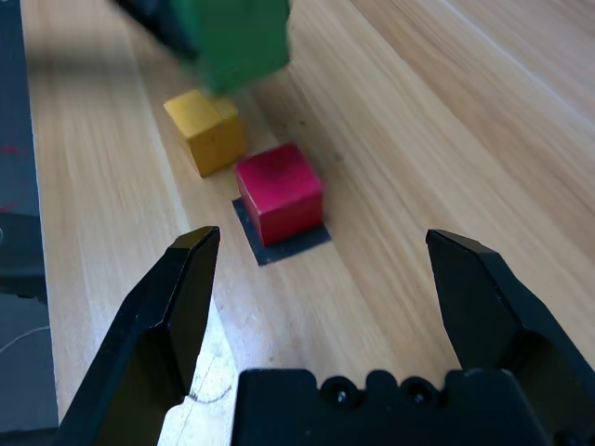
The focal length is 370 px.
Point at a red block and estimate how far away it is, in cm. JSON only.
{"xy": [280, 186], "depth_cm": 20.9}
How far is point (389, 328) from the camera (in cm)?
20.2
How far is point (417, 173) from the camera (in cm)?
26.1
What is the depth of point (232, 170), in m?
0.27
